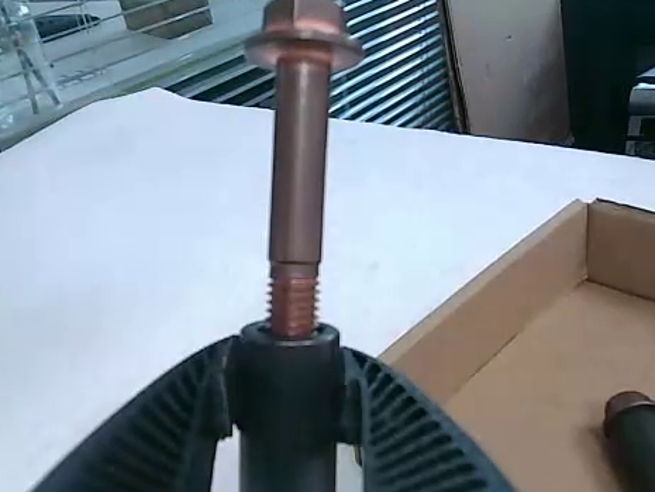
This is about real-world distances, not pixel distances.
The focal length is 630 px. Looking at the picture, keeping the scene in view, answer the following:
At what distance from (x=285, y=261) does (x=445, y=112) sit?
1.503 m

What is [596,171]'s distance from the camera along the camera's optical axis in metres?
0.422

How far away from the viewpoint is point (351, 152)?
0.500m

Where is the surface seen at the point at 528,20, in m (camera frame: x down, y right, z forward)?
(-0.582, 0.519, 1.683)

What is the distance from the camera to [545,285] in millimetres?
295

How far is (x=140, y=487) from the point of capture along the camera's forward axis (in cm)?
8.8

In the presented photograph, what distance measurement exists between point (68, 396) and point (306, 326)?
207 millimetres

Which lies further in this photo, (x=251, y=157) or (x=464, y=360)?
(x=251, y=157)

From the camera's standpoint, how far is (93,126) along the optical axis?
64.2cm

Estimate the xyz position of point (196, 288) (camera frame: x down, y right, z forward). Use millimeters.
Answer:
(24, -74, 356)

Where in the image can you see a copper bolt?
(297, 134)

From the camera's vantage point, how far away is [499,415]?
250 mm

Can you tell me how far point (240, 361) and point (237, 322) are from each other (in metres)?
0.202

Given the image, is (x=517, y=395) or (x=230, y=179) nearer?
(x=517, y=395)

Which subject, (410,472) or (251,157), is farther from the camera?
(251,157)

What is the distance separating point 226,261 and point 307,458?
0.263 meters

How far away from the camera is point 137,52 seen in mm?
904

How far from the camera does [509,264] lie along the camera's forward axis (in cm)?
27.2

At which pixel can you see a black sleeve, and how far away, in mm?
(288, 444), 123 mm
